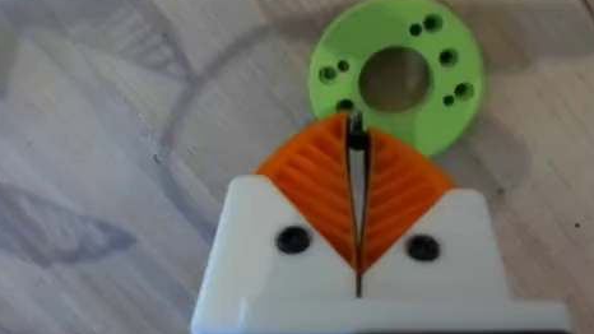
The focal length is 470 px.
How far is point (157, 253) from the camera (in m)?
0.281
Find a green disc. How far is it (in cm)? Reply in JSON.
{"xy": [395, 22], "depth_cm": 22.8}
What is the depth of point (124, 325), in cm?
29.3
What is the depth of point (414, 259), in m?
0.141
